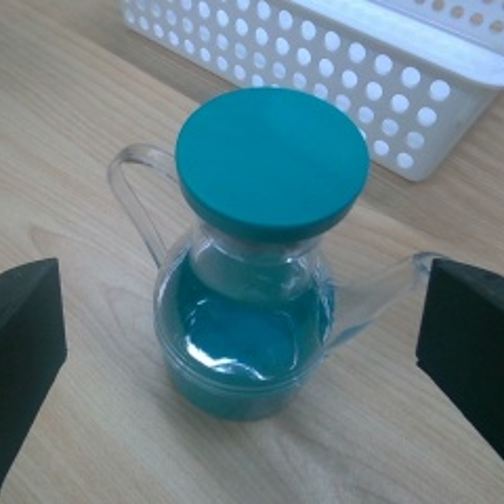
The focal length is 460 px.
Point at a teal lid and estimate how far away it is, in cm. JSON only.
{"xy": [271, 145], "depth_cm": 10.2}
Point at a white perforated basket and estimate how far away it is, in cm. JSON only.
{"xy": [410, 61], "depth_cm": 20.0}
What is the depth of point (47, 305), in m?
0.090
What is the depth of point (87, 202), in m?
0.245
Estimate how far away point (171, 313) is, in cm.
14.4
